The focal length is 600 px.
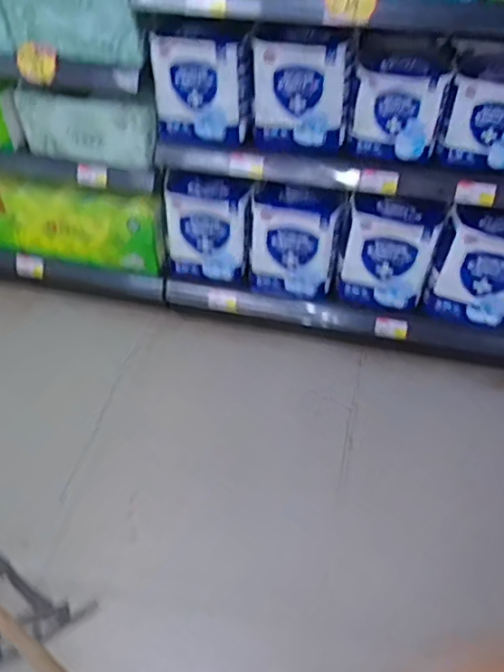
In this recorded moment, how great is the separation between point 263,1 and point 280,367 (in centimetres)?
109.2

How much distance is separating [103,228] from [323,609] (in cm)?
125.0

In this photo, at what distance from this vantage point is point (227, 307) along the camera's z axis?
179.4cm

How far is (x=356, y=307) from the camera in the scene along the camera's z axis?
1768 millimetres

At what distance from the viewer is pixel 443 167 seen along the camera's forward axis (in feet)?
4.848

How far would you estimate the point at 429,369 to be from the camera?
1.869 metres

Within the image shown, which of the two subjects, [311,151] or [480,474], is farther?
[480,474]

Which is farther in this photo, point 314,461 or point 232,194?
point 314,461

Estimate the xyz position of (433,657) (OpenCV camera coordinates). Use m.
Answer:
(0.517, 0.910, 1.771)

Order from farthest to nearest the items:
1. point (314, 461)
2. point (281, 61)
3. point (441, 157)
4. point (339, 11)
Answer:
point (314, 461), point (441, 157), point (281, 61), point (339, 11)

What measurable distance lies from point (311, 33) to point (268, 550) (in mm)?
1374

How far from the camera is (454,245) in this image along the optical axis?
157.6 cm

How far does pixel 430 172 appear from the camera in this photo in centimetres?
148.1

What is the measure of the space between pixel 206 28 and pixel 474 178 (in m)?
0.719

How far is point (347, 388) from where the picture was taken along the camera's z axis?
188.2cm

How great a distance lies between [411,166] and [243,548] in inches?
45.71

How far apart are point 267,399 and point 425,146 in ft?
2.968

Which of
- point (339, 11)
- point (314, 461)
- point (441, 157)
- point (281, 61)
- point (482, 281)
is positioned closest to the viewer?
point (339, 11)

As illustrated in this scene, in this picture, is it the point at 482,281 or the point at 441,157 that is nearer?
the point at 441,157

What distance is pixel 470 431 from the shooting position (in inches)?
73.83

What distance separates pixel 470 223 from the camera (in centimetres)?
154.8

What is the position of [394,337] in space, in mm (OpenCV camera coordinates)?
(423, 1, 1803)

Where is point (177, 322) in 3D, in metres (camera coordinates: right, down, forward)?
(-0.241, -0.049, 1.949)
